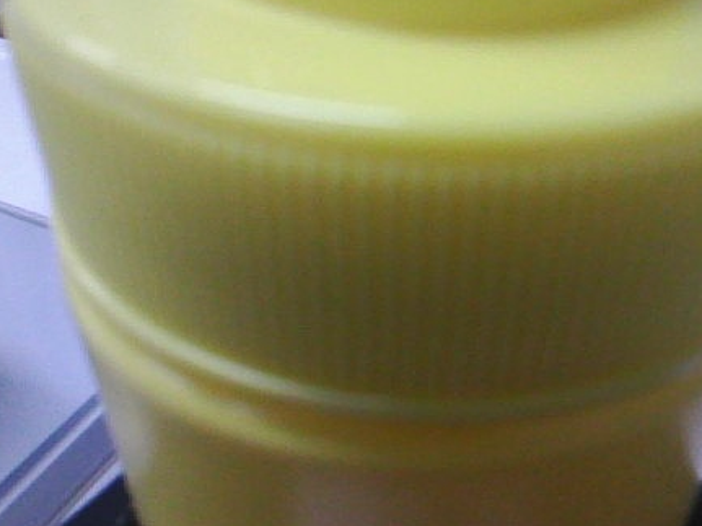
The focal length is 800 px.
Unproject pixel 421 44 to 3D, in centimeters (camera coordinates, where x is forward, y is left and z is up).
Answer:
(6.7, -0.6, 1.8)

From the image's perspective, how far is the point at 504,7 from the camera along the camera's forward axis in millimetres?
70

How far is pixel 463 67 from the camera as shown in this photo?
0.207 ft

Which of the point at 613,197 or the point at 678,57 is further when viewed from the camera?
the point at 678,57

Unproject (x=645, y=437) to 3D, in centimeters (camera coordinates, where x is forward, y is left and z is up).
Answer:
(7.4, -2.8, -1.6)

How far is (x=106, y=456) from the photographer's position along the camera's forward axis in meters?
0.20

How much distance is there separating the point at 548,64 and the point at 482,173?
20 mm

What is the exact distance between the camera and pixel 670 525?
7.8 cm

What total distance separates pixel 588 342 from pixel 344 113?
2.6cm

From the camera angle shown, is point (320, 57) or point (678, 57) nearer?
point (320, 57)

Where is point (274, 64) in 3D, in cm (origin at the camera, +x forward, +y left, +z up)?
(6.3, 0.6, 1.5)

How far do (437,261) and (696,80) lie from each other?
0.05 meters

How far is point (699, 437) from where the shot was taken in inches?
3.82

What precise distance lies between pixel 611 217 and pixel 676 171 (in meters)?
0.01

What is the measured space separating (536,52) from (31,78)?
4.3 centimetres

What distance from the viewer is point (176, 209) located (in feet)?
0.19

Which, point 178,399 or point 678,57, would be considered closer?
point 178,399

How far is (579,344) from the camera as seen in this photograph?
6.1cm

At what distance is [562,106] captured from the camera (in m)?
0.06

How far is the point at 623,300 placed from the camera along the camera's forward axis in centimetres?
6.4

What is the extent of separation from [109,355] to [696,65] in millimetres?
68
